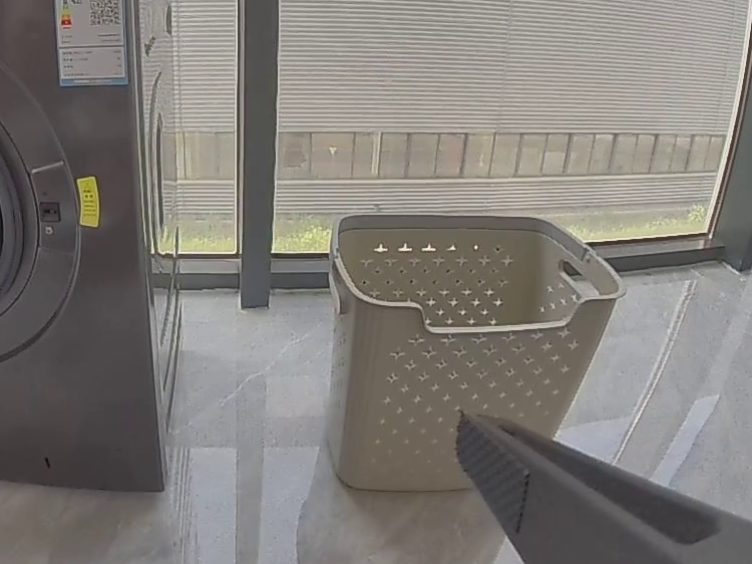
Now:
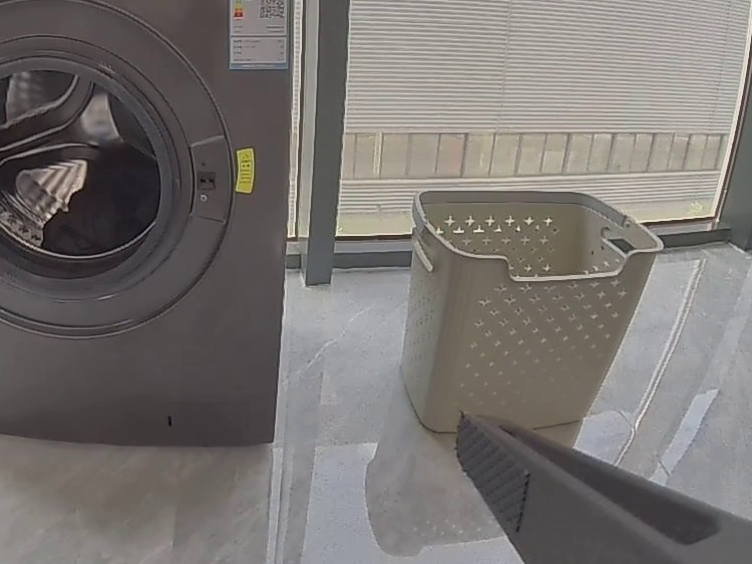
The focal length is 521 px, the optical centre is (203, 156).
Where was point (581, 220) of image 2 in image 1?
[537, 248]
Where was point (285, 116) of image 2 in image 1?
[127, 138]
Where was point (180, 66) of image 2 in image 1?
[9, 83]
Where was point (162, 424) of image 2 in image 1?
[43, 464]
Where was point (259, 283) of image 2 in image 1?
[125, 320]
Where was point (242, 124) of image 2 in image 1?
[80, 149]
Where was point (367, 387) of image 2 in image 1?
[286, 430]
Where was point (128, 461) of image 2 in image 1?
[12, 498]
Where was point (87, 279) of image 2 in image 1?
out of view
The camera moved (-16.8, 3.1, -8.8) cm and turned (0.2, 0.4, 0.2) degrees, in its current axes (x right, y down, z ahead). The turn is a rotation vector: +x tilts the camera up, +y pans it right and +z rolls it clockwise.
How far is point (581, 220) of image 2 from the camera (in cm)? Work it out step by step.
In image 1: (537, 248)
Lens distortion: too large to triangulate
Depth by eye ≈ 83.6 cm
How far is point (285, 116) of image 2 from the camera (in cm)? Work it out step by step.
In image 1: (127, 138)
Lens distortion: small
Corrected for the turn = (127, 138) rotated by (-0.2, -0.4, -0.2) degrees = (123, 140)
Shift in x = 123 − 285 = -162 px
Pixels from centre = 123 − 203 = -80 px
Depth = (focal length × move right − pixels from centre × move ahead) / shift = (521 × (-16.8) − (-80) × (-8.8)) / (-162) = (-8752.8 − 704) / (-162) = -9456.8 / (-162) = 58.4 cm
